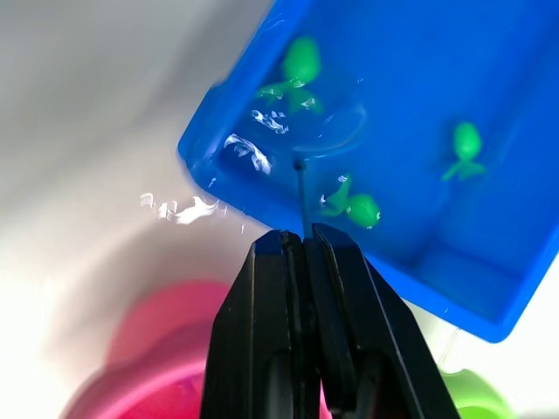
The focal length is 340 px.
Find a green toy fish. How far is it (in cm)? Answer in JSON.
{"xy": [362, 209], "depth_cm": 19.7}
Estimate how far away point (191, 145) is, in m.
0.124
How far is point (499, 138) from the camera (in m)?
0.216
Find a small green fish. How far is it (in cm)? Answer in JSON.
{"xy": [466, 137], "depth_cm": 20.7}
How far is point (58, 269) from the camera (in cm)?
17.5
